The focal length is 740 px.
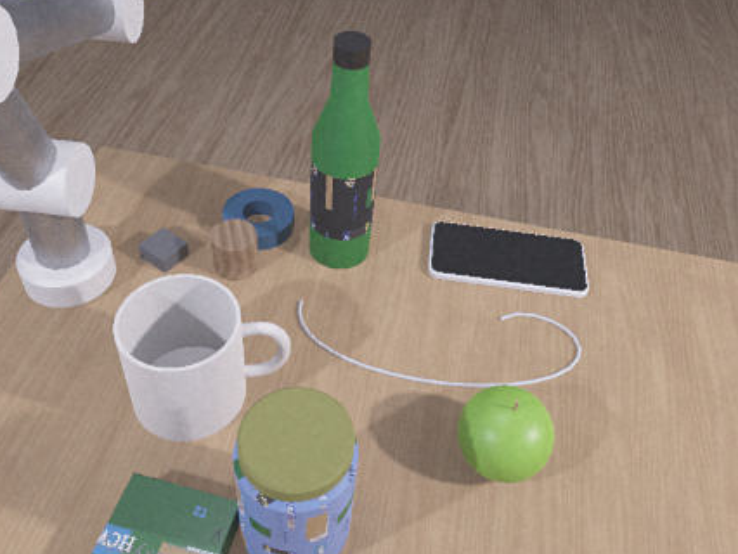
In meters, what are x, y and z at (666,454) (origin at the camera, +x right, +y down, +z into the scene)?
(0.241, 0.143, 0.607)

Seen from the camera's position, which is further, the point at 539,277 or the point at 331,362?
the point at 539,277

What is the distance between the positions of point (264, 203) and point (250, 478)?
362 mm

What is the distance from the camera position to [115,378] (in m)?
0.617

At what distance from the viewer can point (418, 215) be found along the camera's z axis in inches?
30.48

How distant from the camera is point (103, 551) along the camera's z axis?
0.500 m

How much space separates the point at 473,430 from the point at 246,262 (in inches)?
10.39

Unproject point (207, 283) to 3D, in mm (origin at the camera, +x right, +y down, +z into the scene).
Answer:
(-125, 4, 574)

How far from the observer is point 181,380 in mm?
524

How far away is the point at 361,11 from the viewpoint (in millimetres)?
2702

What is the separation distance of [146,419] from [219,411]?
0.056m

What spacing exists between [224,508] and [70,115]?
1919mm

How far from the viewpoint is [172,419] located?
56.1 centimetres

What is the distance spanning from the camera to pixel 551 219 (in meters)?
2.011

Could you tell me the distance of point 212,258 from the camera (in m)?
0.713

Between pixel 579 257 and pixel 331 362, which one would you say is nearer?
pixel 331 362

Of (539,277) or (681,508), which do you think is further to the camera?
(539,277)

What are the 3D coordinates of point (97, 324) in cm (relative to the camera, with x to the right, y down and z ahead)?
(-23.6, 4.1, 65.2)

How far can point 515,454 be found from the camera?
0.536 meters

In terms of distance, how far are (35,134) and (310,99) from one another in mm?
1832

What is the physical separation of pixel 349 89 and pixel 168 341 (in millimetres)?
257
